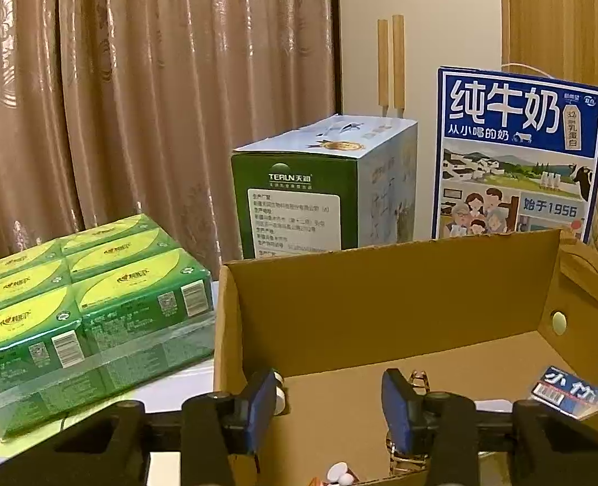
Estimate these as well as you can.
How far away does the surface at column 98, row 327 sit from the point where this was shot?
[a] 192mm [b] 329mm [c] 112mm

b

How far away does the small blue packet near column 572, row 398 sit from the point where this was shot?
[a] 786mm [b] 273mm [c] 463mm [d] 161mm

b

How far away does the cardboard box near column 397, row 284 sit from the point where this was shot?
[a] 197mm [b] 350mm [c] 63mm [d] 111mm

b

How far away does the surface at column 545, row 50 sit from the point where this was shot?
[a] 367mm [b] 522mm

b

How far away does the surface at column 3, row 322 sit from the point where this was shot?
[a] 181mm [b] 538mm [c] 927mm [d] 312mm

d

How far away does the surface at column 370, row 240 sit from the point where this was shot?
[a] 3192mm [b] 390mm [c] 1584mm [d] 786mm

b

